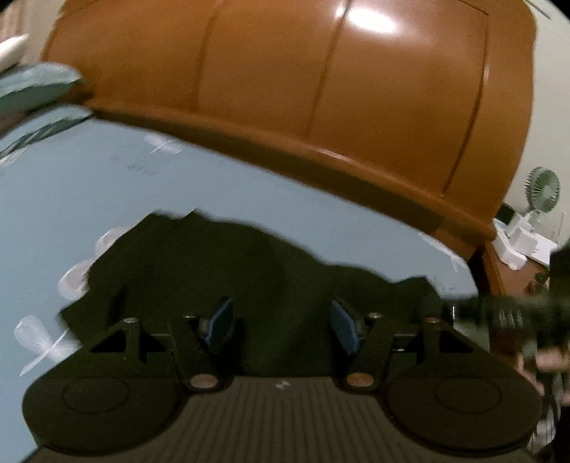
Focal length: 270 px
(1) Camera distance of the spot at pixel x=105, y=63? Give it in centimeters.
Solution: The camera is 50.4 cm from the spot at pixel x=105, y=63.
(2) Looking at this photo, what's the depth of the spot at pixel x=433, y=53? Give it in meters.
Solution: I'd say 0.291 m.
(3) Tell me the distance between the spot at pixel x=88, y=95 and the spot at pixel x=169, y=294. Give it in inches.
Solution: Around 32.3 in, point to point.
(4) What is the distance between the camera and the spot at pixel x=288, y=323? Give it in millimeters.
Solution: About 174 mm.
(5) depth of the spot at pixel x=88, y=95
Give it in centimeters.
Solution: Roughly 57.4 cm from the viewpoint.
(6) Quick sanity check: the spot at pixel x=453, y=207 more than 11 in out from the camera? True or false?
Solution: True.
